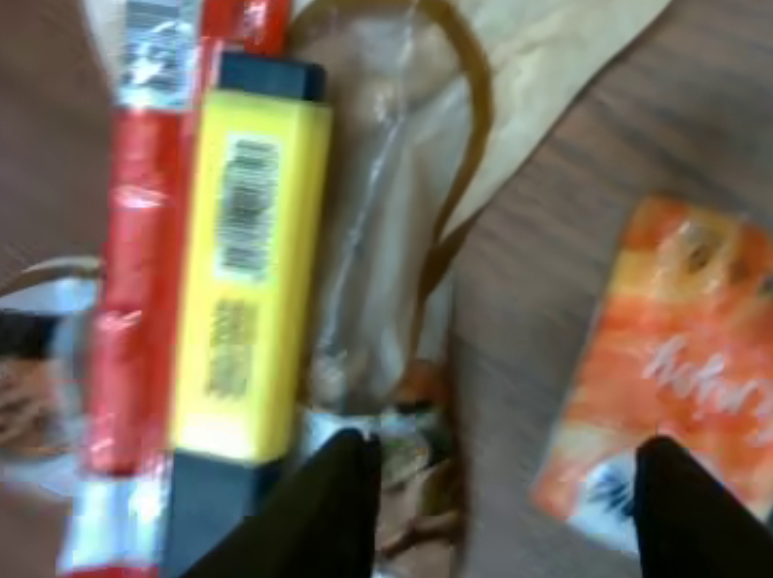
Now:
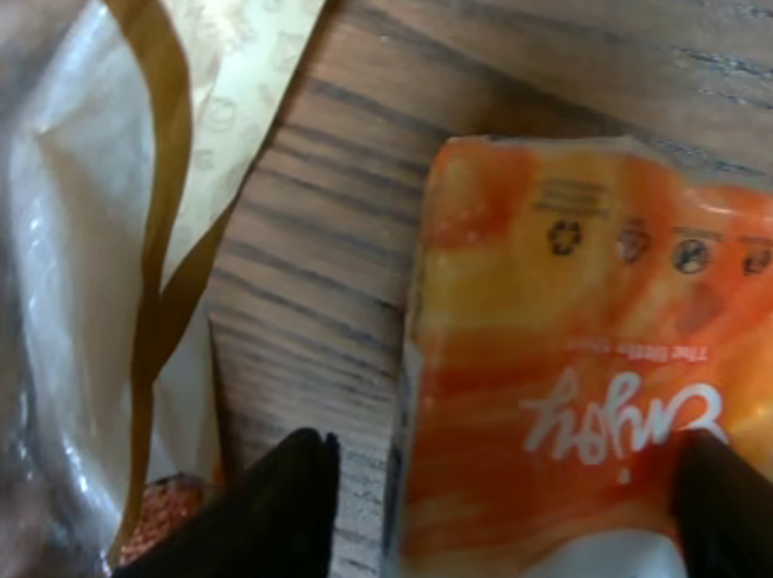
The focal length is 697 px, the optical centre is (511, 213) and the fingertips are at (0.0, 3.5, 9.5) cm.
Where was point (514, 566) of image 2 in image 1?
[620, 444]
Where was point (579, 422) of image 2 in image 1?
[676, 367]
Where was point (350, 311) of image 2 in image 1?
[543, 285]
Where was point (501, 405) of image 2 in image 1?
[635, 345]
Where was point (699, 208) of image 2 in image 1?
out of view
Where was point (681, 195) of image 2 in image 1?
out of view
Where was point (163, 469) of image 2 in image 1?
[422, 354]
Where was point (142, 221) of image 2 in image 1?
[440, 205]
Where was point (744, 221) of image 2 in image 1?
out of view
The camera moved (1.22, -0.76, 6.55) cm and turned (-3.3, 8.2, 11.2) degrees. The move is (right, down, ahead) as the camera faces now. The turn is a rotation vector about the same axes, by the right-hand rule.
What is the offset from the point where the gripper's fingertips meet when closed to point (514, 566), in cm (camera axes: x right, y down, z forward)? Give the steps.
Same point in image 1: (620, 444)
Lens distortion: small
Without the rotation = (620, 444) rotated by (3.3, -8.2, -11.2) degrees = (556, 382)
Parallax in y = 382 - 566 = -184 px
Pixels from centre = 382 - 213 = 169 px
Depth = (focal length * move down - pixels from centre * move ahead) / parallax = (697 * (-0.76) - 169 * 6.55) / (-184) = (-529.72 - 1106.95) / (-184) = -1636.67 / (-184) = 8.9 cm
Right of the camera = (x - centre x) * depth / focal length = (514 - 511) * 8.9 / 697 = 0.0 cm
Down from the camera = (y - centre y) * depth / focal length = (566 - 213) * 8.9 / 697 = 4.5 cm
Offset = (right, down, depth) - fingertips = (0.0, 4.5, 8.9) - (0.0, 3.5, 9.5) = (0.0, 1.0, -0.6) cm
Between the fingers? yes
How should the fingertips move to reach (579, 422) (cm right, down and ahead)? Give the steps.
Same point in image 1: (676, 367)
Lens distortion: small
Without the rotation = (676, 367) rotated by (3.3, -8.2, -11.2) degrees = (595, 298)
Parallax in y = 298 - 422 = -124 px
Pixels from centre = 298 - 213 = 85 px
Depth = (focal length * move down - pixels from centre * move ahead) / parallax = (697 * (-0.76) - 85 * 6.55) / (-124) = (-529.72 - 556.75) / (-124) = -1086.47 / (-124) = 8.8 cm
Right of the camera = (x - centre x) * depth / focal length = (579 - 511) * 8.8 / 697 = 0.9 cm
Down from the camera = (y - centre y) * depth / focal length = (422 - 213) * 8.8 / 697 = 2.6 cm
Offset = (right, down, depth) - fingertips = (0.9, 2.6, 8.8) - (0.0, 3.5, 9.5) = (0.9, -0.9, -0.7) cm
Between the fingers? maybe
